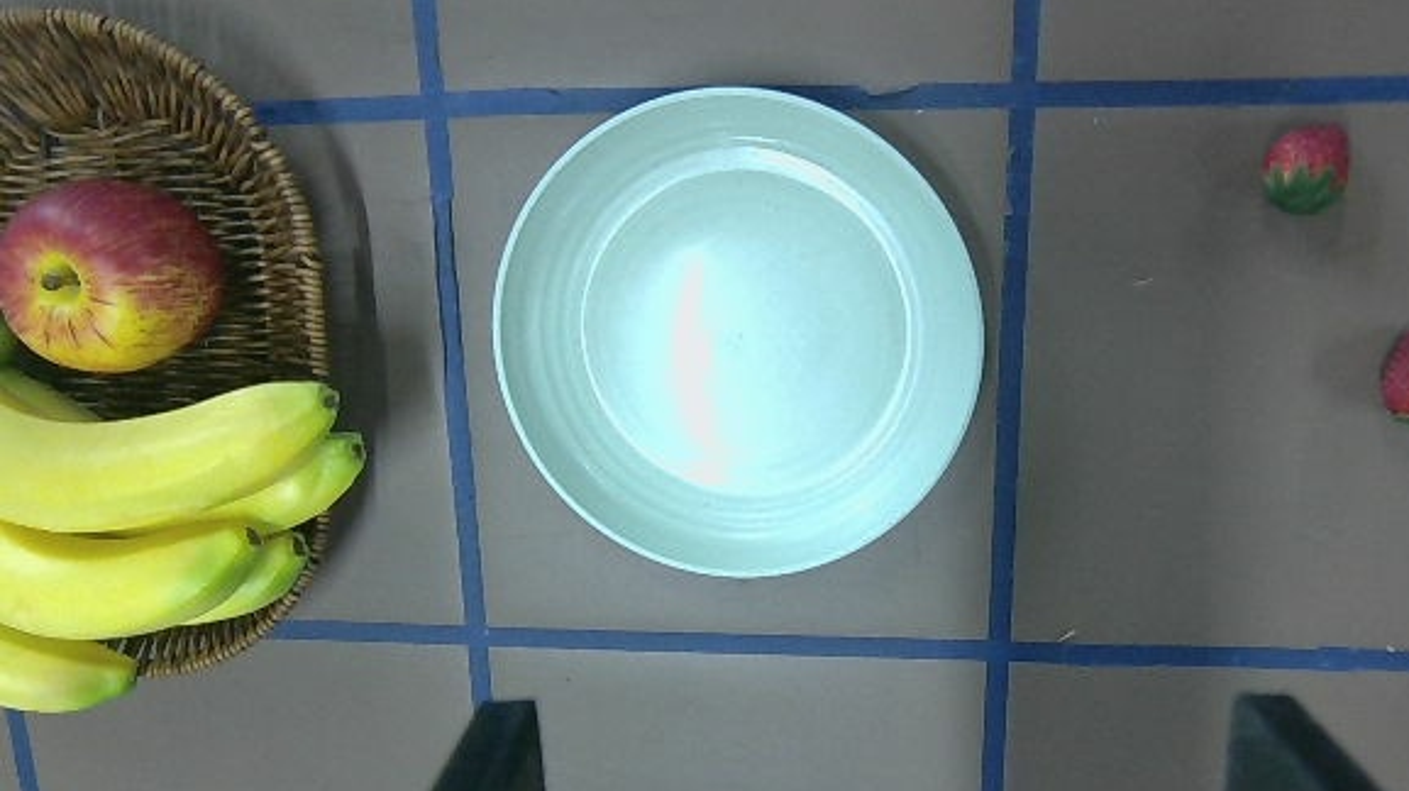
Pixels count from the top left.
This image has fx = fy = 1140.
<question>Grasp planning: width of the plate at (741,311)?
A: 0.137 meters B: 0.095 meters C: 0.198 meters</question>
<answer>C: 0.198 meters</answer>
<question>What's the as-the-crow-flies distance from the strawberry at (1310,159) to the plate at (741,311)?
A: 0.226 meters B: 0.750 meters C: 0.412 meters D: 1.365 meters</question>
<answer>A: 0.226 meters</answer>
<question>Looking at this photo, what's the depth of the plate at (741,311)?
A: 0.220 meters B: 0.474 meters</question>
<answer>B: 0.474 meters</answer>
